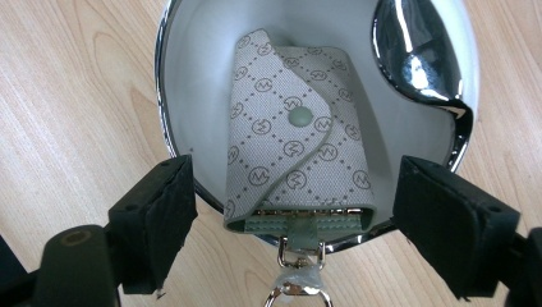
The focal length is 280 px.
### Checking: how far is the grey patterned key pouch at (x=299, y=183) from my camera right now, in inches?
about 4.5in

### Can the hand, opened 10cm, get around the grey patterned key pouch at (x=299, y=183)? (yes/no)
yes

